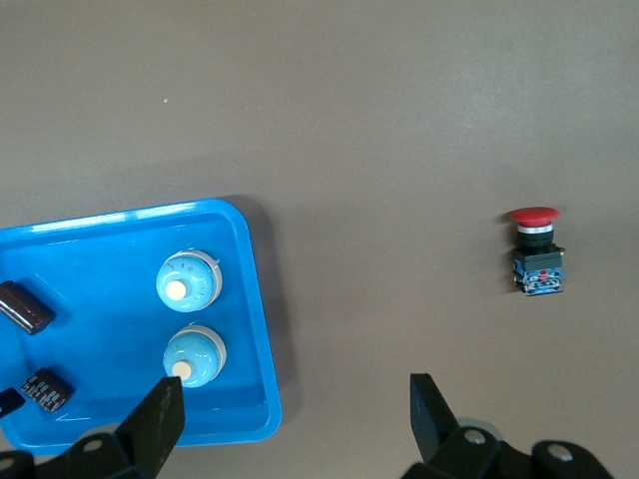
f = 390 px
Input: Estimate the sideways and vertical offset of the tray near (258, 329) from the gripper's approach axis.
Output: The gripper should go 51 millimetres left and 55 millimetres down.
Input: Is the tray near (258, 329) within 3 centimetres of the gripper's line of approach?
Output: no
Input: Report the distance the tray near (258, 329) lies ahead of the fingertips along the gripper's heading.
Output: That'd be 219 millimetres.
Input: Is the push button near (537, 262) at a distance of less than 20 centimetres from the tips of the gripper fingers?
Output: no
